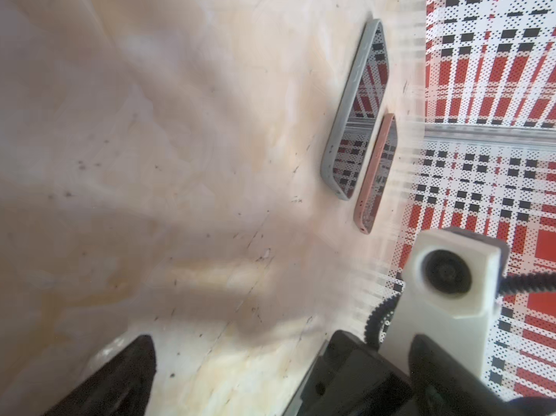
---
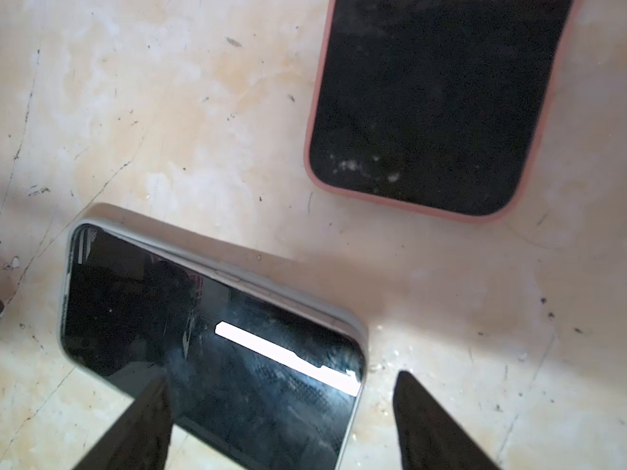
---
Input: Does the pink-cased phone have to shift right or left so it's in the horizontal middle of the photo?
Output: left
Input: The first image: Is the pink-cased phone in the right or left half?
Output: right
